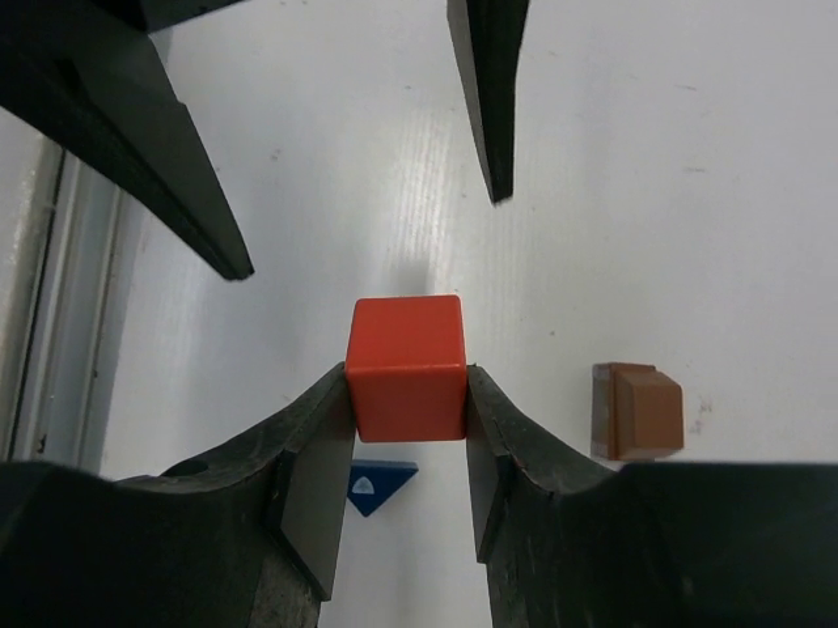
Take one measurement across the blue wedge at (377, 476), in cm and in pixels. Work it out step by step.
Physical span ≈ 2.7 cm
Opposite edges: (362, 459), (392, 493)
Apparent span = √((392 - 362)² + (493 - 459)²) = 45 px
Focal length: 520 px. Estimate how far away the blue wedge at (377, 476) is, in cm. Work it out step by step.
Distance = focal length · physical span / apparent span = 520 · 2.7 / 45 = 31.2 cm
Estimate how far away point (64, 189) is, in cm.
34.3
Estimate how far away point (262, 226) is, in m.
0.341
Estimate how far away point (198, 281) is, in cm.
33.4
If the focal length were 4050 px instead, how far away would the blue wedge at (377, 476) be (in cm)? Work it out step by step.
Distance = focal length · physical span / apparent span = 4050 · 2.7 / 45 = 243.0 cm
